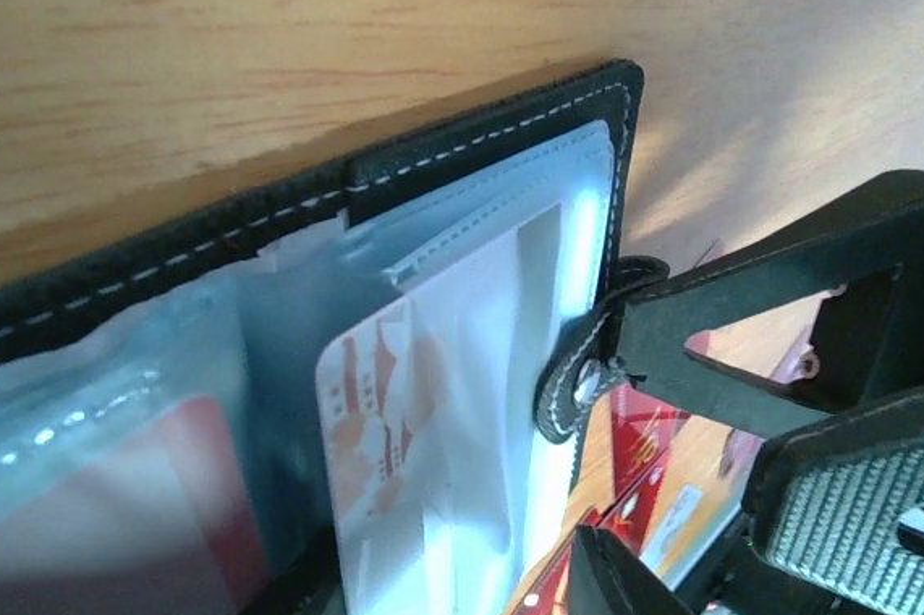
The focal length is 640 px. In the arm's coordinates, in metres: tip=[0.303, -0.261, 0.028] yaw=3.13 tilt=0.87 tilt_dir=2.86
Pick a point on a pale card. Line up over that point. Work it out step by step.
Pale card: at (415, 439)
Going straight down, the gripper lands at: (450, 547)
Offset right in the image ≈ -0.004 m
Offset up in the image ≈ 0.026 m
Image right, in the arm's axes = (cos(yaw), sin(yaw)) = (cos(3.13), sin(3.13)) = (-1.000, 0.012)
Image up, in the arm's axes = (-sin(yaw), cos(yaw)) = (-0.012, -1.000)
Move = offset right * image right + offset up * image up = -0.004 * (-1.000, 0.012) + 0.026 * (-0.012, -1.000) = (0.004, -0.026) m
New position = tip + move = (0.303, -0.261) + (0.004, -0.026) = (0.307, -0.287) m
Length of the move = sqrt(0.004^2 + (-0.026)^2) = 0.026 m
Lined up to begin with (within 0.02 m)? 0.026 >= 0.02, so no
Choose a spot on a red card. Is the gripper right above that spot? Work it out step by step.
Red card: at (161, 471)
Going straight down, the gripper lands at: (450, 547)
Offset right in the image ≈ -0.030 m
Offset up in the image ≈ 0.036 m
Image right, in the arm's axes = (cos(yaw), sin(yaw)) = (cos(3.13), sin(3.13)) = (-1.000, 0.012)
Image up, in the arm's axes = (-sin(yaw), cos(yaw)) = (-0.012, -1.000)
Move = offset right * image right + offset up * image up = -0.030 * (-1.000, 0.012) + 0.036 * (-0.012, -1.000) = (0.030, -0.036) m
New position = tip + move = (0.303, -0.261) + (0.030, -0.036) = (0.333, -0.297) m
Length of the move = sqrt(0.030^2 + (-0.036)^2) = 0.047 m
Lined up (within 0.02 m)? 0.047 >= 0.02, so no
